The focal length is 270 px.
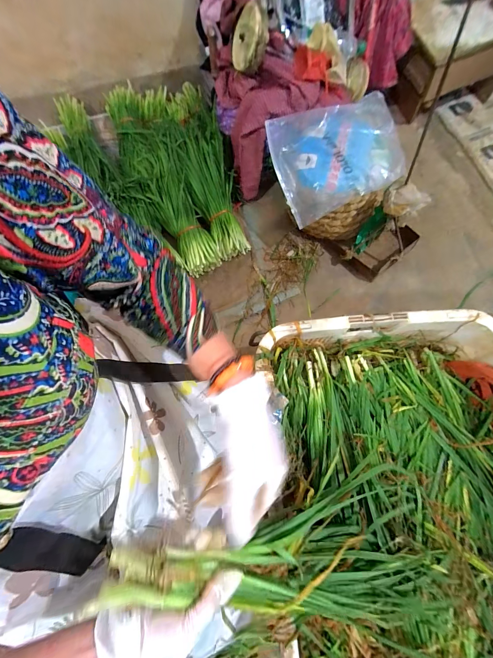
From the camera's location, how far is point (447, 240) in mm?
999

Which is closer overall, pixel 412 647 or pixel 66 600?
pixel 66 600

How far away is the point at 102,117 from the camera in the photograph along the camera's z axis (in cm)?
114.6

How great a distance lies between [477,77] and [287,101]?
0.90 m

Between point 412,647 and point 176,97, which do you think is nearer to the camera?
point 412,647

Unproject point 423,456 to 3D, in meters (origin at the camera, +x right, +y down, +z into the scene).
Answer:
(0.344, 0.248, 0.531)

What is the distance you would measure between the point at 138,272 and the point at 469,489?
67.5cm

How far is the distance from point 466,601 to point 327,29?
4.595 feet

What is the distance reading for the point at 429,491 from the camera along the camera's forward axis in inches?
19.86

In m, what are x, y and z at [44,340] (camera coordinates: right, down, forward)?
(-0.114, 0.006, 0.154)

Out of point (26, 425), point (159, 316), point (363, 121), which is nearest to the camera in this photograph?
point (26, 425)

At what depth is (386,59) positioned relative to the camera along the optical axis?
1.07 m

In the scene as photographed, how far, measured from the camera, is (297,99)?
0.81 meters

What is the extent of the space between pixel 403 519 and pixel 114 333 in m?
0.58

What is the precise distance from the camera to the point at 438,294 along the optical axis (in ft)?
3.12

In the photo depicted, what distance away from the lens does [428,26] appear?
39.53 inches

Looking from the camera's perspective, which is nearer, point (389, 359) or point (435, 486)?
point (435, 486)

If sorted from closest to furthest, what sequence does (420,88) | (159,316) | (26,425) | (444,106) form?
(26,425), (159,316), (420,88), (444,106)

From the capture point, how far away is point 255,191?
3.305 ft

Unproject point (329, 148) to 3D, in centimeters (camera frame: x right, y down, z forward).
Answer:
(25.3, -55.1, 83.4)

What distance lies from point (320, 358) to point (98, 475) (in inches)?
17.75

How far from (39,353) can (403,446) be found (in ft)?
2.00

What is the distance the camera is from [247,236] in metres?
1.01
